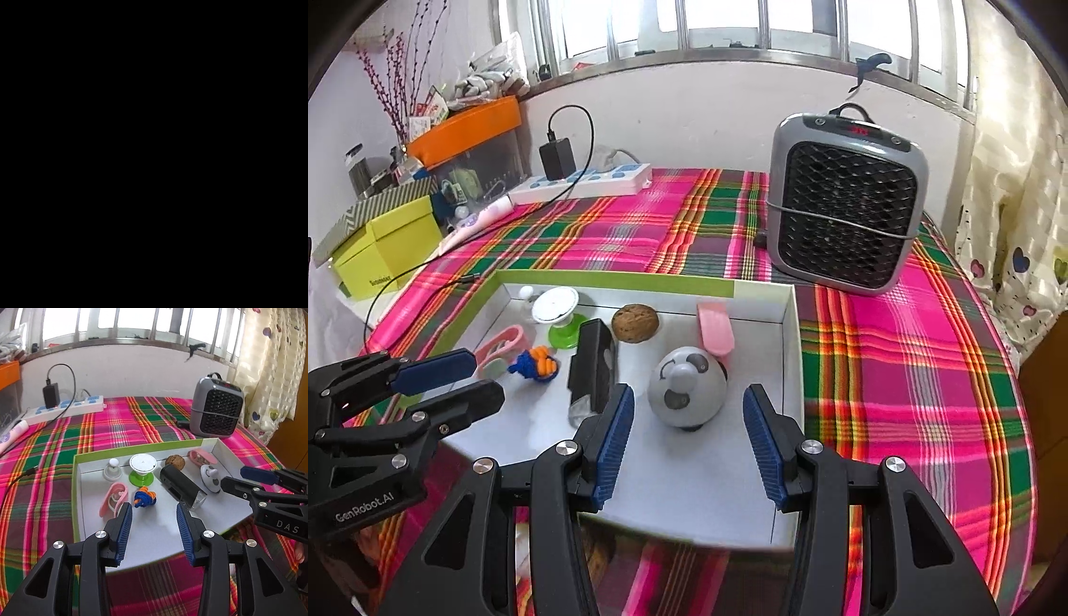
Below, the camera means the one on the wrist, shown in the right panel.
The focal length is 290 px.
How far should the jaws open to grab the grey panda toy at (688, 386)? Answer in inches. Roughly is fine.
Around 2 in
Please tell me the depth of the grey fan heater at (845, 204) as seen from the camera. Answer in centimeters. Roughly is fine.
Around 16 cm
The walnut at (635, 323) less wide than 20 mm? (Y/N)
N
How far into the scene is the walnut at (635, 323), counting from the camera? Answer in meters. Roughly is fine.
Around 0.18 m
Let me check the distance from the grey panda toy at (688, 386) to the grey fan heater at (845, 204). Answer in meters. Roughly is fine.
Around 0.15 m
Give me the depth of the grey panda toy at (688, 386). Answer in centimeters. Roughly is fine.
Around 15 cm
